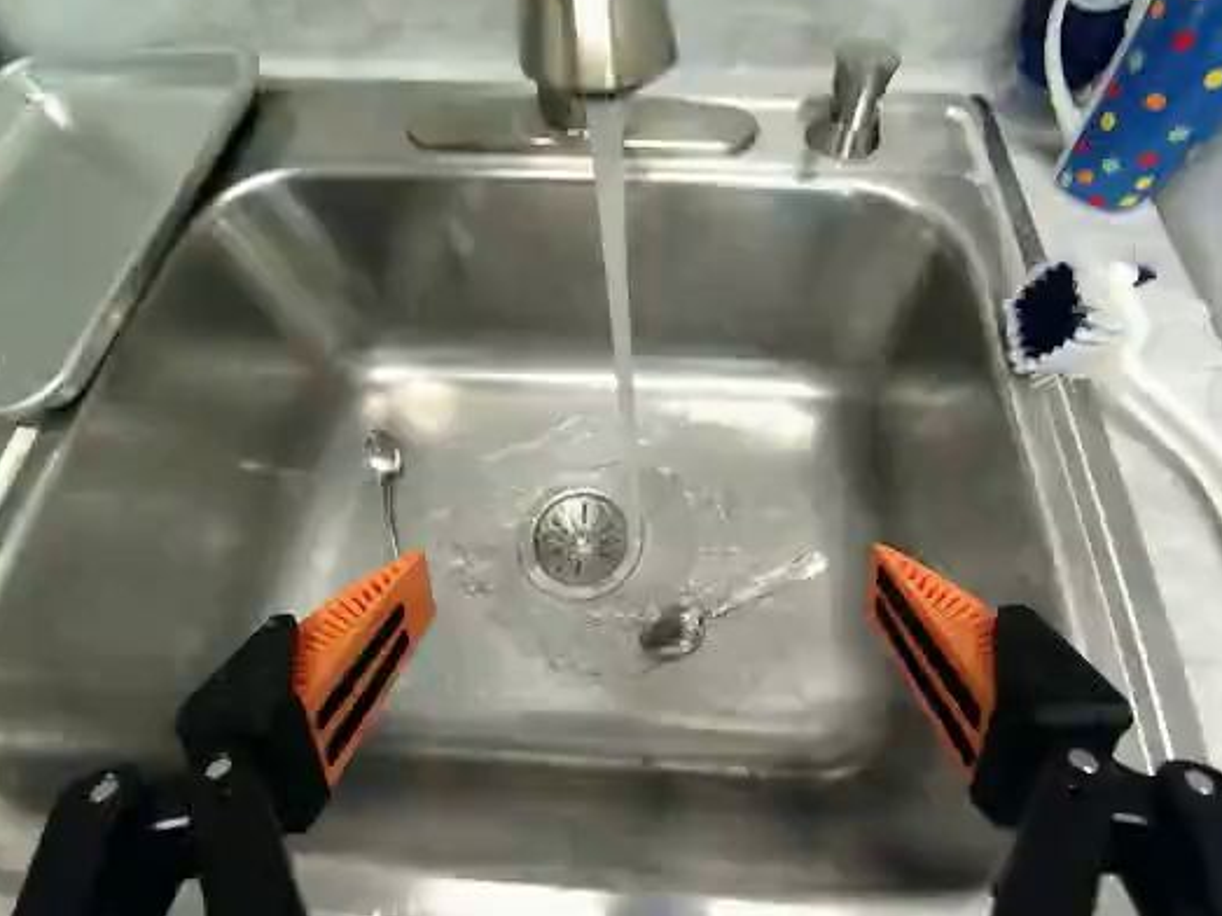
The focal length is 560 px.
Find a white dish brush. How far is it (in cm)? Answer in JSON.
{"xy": [1078, 323], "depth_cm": 27.9}
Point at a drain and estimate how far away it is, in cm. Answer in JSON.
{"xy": [580, 552], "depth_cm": 50.6}
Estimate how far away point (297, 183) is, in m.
0.411
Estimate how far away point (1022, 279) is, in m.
0.351
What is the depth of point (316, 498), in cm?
49.7
